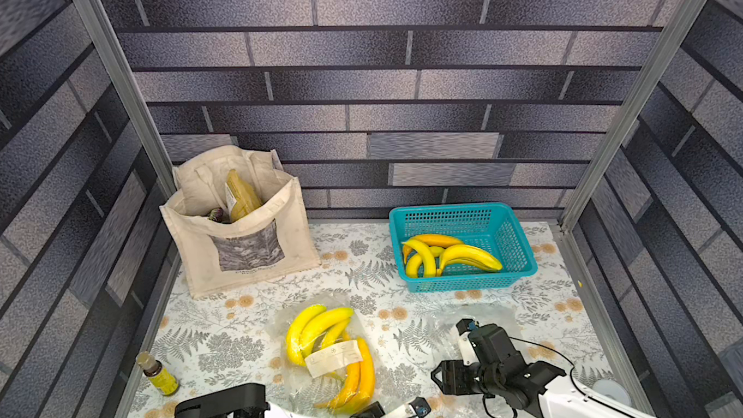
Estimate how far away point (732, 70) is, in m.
0.711
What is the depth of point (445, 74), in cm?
92.9
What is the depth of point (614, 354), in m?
0.989
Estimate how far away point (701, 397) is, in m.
0.783
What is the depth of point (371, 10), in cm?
82.5
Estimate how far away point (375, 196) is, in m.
1.213
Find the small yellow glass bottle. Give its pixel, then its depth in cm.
(163, 379), 84.0 cm
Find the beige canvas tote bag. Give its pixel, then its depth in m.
(277, 239), 0.988 m
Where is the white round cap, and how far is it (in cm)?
(610, 388), 84.3 cm
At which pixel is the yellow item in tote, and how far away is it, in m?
(247, 198), 0.957 m
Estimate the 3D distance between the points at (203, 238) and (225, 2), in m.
0.492
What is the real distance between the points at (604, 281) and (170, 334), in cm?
116.3
